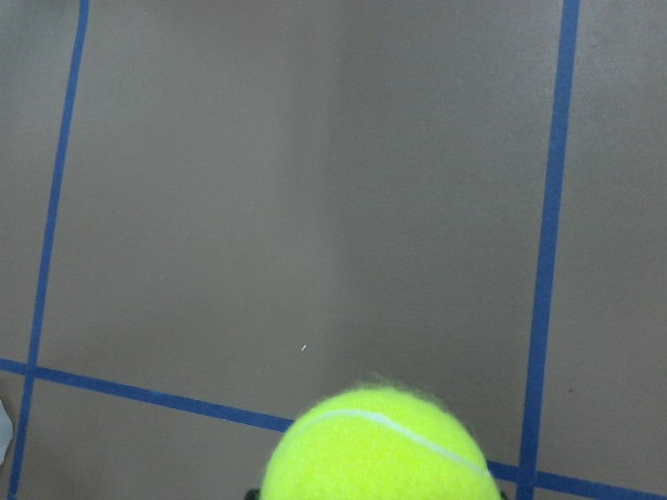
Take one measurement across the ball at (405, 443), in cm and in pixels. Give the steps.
Actual size ≈ 6.2 cm
Edges: (278, 443), (475, 443)
Size in the image = 475 - 278 = 197 px
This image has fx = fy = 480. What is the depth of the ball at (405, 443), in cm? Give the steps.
Distance from the camera = focal length * actual size / size in the image = 480 * 6.2 / 197 = 15.1 cm
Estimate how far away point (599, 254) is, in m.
0.30
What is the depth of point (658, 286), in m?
0.29
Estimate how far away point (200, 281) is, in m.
0.38
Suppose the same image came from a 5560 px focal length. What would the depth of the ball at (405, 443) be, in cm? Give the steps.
Distance from the camera = focal length * actual size / size in the image = 5560 * 6.2 / 197 = 175.0 cm
